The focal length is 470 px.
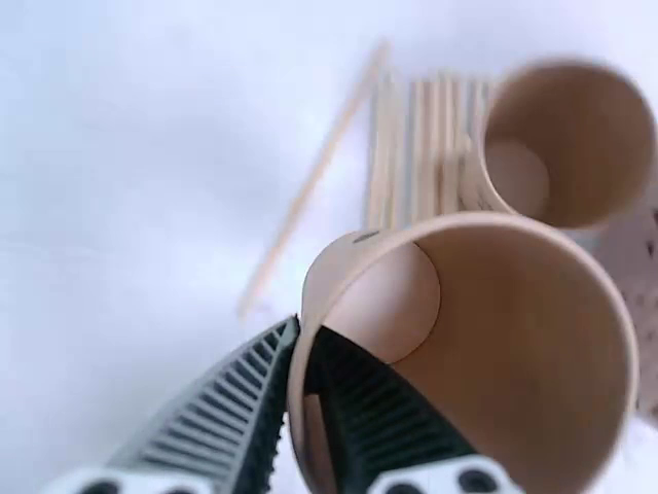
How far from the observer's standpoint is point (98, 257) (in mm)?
303

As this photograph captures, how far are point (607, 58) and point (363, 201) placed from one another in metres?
0.172

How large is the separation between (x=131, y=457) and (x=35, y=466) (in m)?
0.299

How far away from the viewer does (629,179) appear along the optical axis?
0.212 m

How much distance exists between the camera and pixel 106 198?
0.988ft

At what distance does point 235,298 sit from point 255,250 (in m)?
0.034

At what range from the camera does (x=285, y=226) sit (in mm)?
301

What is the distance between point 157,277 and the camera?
30.2cm

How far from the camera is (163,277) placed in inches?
11.90

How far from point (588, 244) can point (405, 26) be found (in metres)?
0.179

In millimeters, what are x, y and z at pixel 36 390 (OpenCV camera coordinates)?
(-187, 97, 309)

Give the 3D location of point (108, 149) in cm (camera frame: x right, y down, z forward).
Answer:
(-13.6, -6.0, 30.0)

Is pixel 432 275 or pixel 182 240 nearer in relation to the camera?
pixel 432 275

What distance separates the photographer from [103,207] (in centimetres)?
30.1

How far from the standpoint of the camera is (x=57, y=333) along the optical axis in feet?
1.005

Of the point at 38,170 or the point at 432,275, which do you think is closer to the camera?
the point at 432,275

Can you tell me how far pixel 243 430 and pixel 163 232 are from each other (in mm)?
229

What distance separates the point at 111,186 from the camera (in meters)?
0.301

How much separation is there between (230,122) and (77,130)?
9.8 centimetres

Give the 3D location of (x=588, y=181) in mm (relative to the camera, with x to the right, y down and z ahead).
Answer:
(141, -32, 246)
